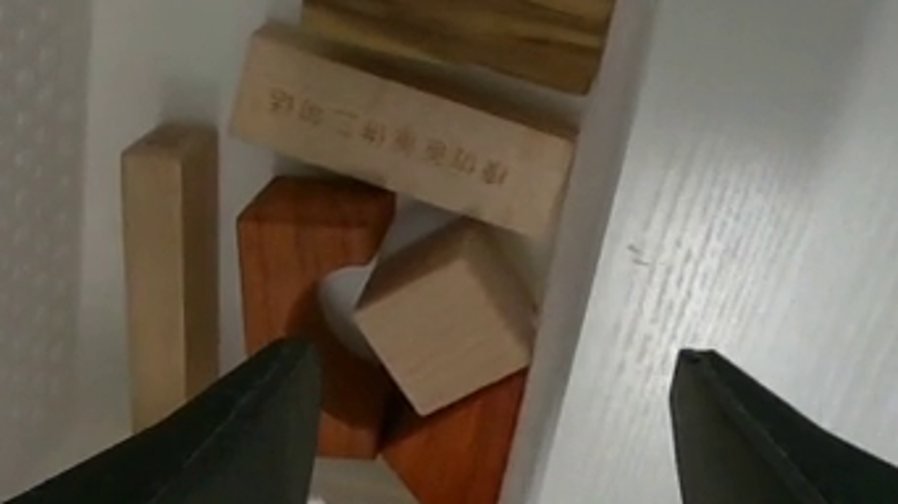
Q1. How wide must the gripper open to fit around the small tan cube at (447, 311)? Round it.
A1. The real-world width of the small tan cube at (447, 311) is close to 0.04 m.

